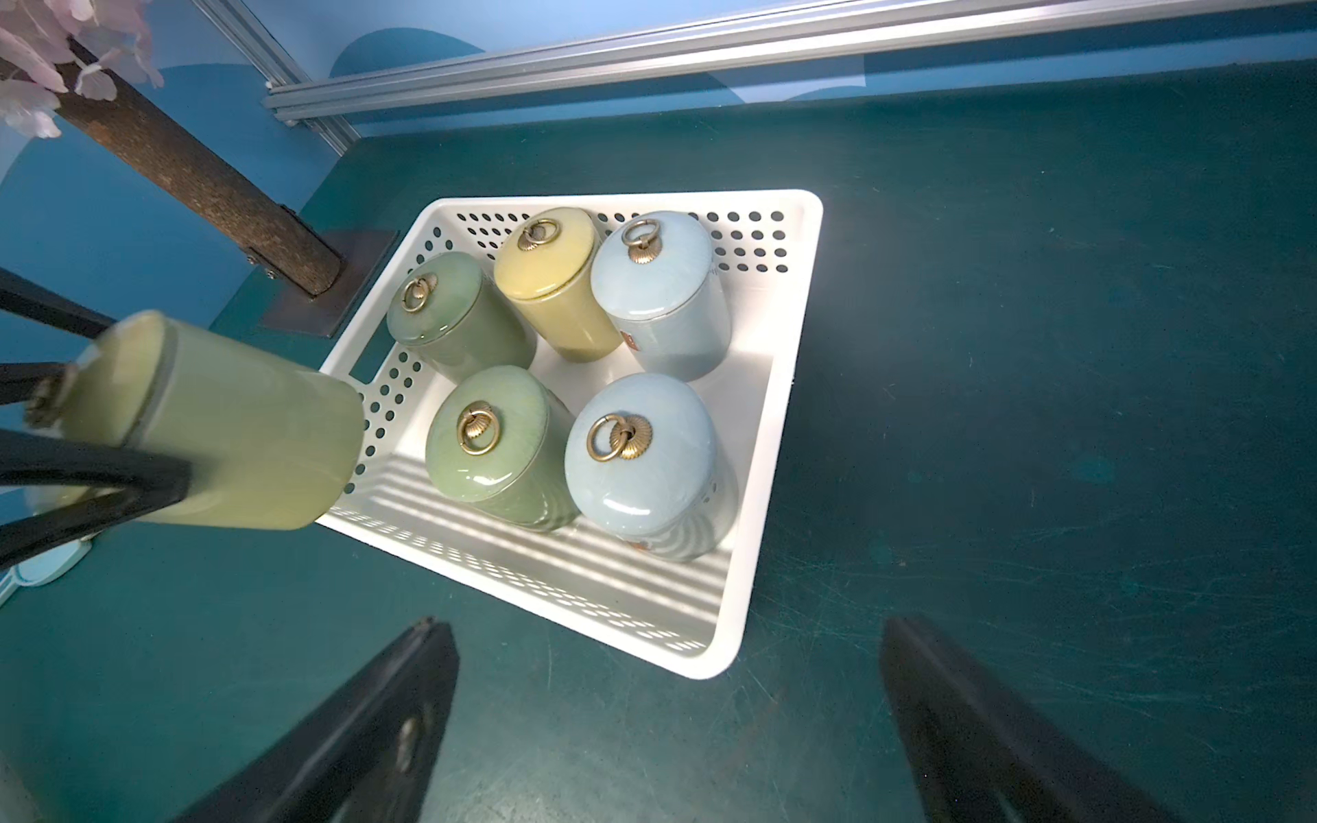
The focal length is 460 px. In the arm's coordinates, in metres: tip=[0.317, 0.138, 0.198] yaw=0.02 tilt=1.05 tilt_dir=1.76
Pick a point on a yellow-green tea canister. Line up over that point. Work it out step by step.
Yellow-green tea canister: pixel (235, 442)
Spot straight below the gripper: (759, 688)
Offset right in the picture: about -0.189 m
Offset up in the picture: about 0.077 m
Picture right, in the arm's axes = (cos(yaw), sin(yaw)) = (cos(0.02), sin(0.02)) = (1.000, 0.020)
Picture up, in the arm's axes = (-sin(yaw), cos(yaw)) = (-0.020, 1.000)
Move = offset right * picture right + offset up * picture up = -0.189 * (1.000, 0.020) + 0.077 * (-0.020, 1.000) = (-0.191, 0.073) m
Goal = tip + move = (0.317, 0.138) + (-0.191, 0.073) = (0.126, 0.211) m
Distance to move = sqrt((-0.191)^2 + 0.073^2) = 0.204 m
Lined up before moving (within 0.02 m)? 0.204 >= 0.02, so no
